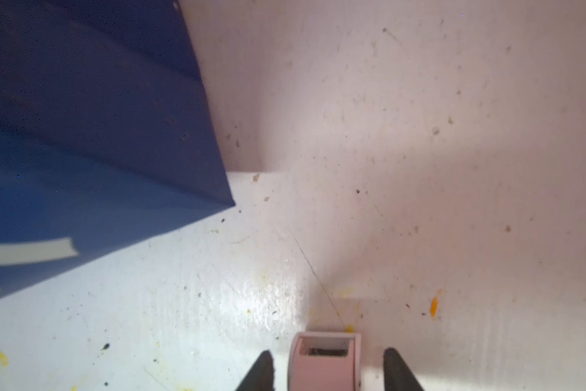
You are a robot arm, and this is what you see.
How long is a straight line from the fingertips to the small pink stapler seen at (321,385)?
0.4 inches
